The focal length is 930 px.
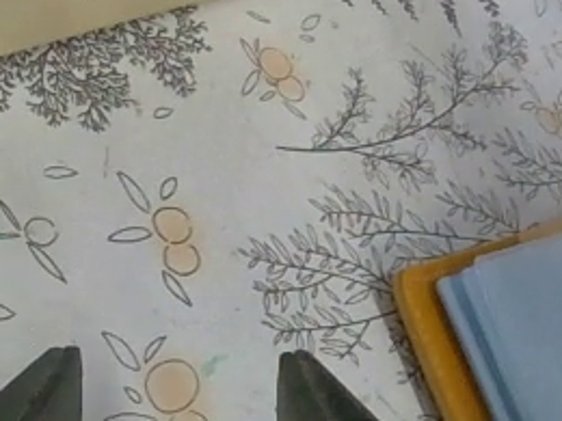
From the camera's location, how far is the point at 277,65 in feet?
0.807

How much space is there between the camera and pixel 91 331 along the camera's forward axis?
18.5 cm

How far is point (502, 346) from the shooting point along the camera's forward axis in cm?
23.3

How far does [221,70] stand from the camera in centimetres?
23.4

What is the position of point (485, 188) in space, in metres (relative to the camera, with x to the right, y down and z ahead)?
(0.058, -0.006, 0.274)

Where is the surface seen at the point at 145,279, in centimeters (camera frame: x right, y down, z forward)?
(-2.9, 1.5, 19.7)

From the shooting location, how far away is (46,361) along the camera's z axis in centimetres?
13.4

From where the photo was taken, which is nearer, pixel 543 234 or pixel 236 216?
pixel 236 216

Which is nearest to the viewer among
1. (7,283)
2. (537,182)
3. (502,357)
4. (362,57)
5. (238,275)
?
(7,283)

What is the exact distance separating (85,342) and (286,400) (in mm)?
60

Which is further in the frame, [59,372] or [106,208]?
[106,208]

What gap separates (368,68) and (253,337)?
9.6 centimetres

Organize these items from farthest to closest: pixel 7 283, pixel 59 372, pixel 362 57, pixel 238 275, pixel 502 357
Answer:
pixel 362 57, pixel 502 357, pixel 238 275, pixel 7 283, pixel 59 372

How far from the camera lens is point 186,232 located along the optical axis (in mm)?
208

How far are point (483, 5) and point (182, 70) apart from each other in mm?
127

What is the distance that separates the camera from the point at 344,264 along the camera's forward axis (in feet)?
0.759

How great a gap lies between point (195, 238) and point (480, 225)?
0.311 feet

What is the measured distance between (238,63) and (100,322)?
0.083 m

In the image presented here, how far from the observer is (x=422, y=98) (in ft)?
0.901

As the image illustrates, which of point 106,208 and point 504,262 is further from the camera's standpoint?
point 504,262

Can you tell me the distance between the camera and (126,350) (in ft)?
0.615

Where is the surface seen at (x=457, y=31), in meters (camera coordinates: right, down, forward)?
(0.054, -0.055, 0.298)

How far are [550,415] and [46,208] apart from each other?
0.133 m
